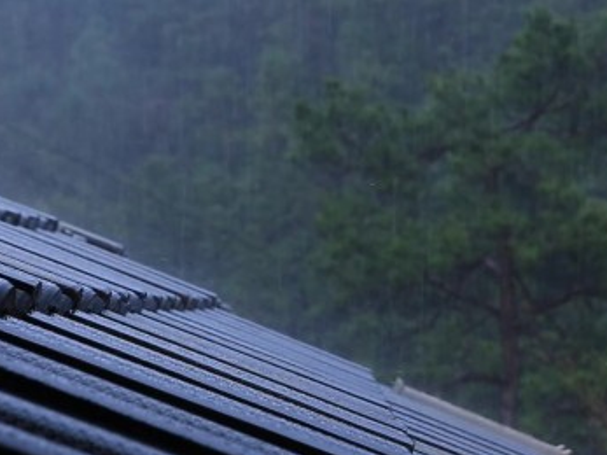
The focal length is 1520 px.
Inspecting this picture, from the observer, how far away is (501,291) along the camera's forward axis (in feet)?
72.9

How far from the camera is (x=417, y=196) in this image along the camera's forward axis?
22.6m

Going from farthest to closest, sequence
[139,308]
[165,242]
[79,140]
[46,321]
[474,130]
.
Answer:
[79,140] > [165,242] > [474,130] > [139,308] > [46,321]

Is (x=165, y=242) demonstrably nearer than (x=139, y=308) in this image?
No

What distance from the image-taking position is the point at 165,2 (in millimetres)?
42039

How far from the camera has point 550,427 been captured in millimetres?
21806

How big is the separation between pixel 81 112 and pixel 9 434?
39.9 m

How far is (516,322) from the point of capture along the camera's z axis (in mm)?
22228

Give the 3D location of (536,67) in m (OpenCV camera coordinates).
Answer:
(3.25, -2.24, 21.18)

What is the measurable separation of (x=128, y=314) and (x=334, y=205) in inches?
750

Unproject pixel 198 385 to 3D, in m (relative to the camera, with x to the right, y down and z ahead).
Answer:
(-0.14, 0.21, 2.03)

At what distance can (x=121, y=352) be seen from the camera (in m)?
2.07

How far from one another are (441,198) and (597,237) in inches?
117

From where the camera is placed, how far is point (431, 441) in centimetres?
331

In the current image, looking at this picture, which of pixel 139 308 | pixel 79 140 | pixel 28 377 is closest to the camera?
pixel 28 377

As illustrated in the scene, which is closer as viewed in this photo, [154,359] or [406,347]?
[154,359]

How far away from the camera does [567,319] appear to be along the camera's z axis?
22310 mm

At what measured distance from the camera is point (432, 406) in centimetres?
670

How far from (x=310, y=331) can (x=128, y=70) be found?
53.4 ft

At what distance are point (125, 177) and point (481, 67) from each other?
8.52m

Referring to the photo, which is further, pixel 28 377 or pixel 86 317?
pixel 86 317

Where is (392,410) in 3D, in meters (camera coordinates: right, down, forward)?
(0.23, 0.46, 3.84)

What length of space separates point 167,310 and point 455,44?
1225 inches
